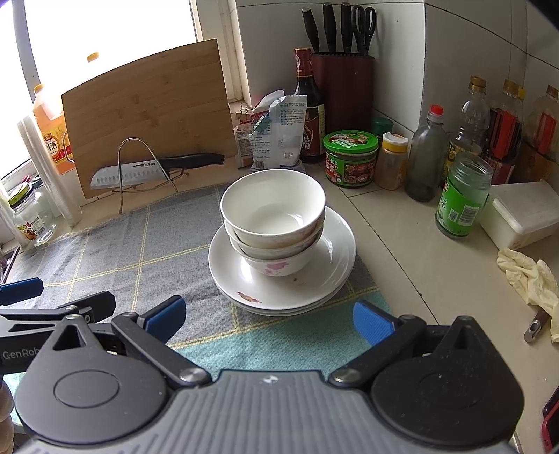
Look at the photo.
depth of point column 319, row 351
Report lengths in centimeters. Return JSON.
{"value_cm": 26.5}
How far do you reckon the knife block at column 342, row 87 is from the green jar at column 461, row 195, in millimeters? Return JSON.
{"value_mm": 311}
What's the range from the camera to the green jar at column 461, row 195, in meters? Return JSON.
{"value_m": 0.296}
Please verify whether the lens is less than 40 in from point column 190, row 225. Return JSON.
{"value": true}
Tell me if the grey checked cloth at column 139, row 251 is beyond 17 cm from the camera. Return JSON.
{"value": true}
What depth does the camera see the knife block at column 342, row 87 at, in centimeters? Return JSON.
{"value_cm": 44.4}
